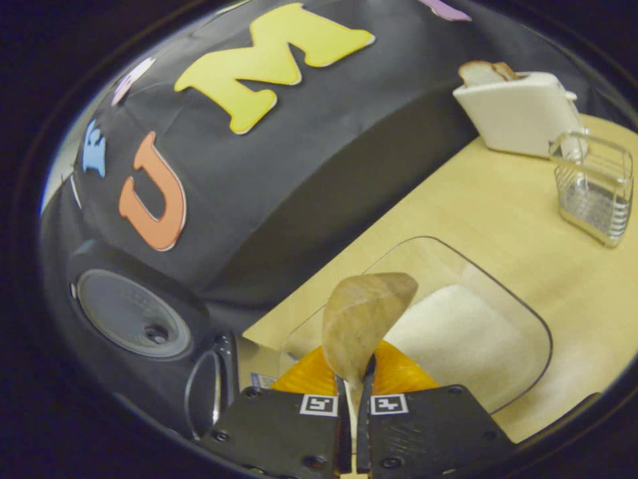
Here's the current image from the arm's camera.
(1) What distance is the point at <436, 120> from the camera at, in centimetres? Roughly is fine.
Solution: Approx. 35 cm.
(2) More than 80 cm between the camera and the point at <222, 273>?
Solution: No.
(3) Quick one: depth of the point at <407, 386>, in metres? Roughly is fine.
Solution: Approx. 0.07 m.
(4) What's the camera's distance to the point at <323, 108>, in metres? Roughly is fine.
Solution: Approx. 0.35 m.
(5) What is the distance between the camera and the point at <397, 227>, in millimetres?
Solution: Approx. 389 mm.
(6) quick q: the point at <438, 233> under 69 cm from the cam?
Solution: Yes.
